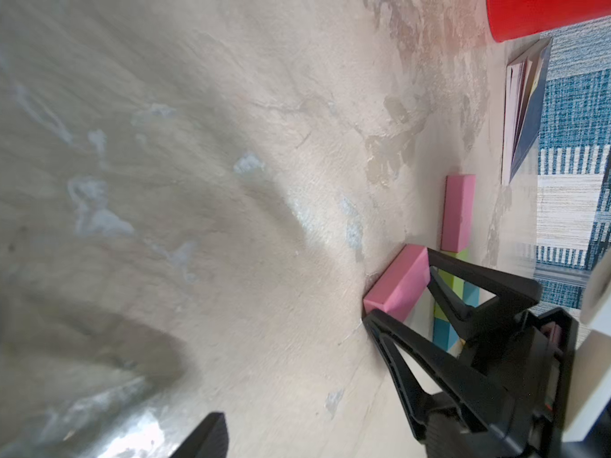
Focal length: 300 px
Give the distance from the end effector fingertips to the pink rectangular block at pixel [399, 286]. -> 0.099 m
